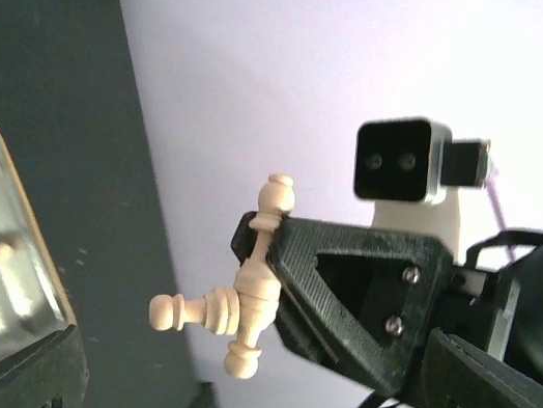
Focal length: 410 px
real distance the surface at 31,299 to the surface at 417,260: 29.7 centimetres
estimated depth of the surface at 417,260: 16.2 centimetres
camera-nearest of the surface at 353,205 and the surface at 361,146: The surface at 361,146
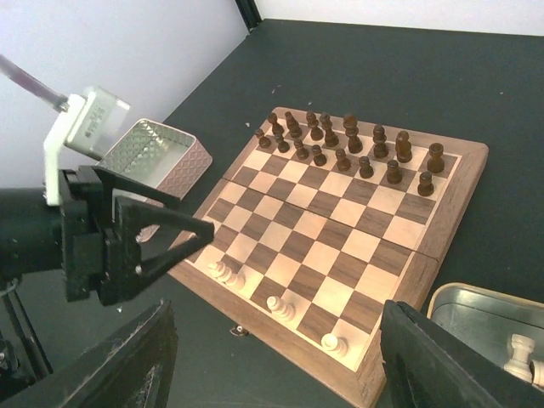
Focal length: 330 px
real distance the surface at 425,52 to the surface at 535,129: 20.4 centimetres
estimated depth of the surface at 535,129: 35.7 centimetres
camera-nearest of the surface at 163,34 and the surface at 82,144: The surface at 82,144
